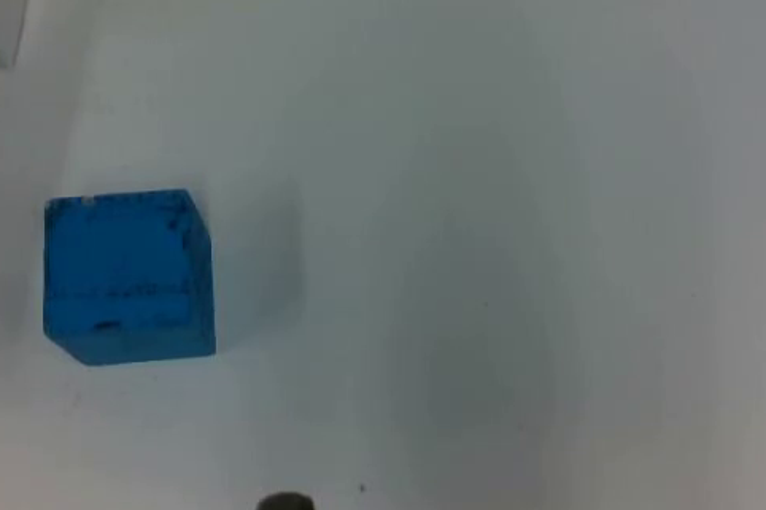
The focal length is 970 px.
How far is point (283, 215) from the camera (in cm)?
39.0
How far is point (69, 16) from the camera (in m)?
0.420
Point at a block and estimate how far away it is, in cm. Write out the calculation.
Position in the image: (131, 278)
Endpoints: (43, 283), (212, 272)
Apparent size = √((212 - 43)² + (283 - 272)²) = 169 px
Actual size ≈ 6.2 cm
Depth = focal length · actual size / apparent size = 970 · 6.2 / 169 = 35.6 cm
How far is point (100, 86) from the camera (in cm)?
40.9
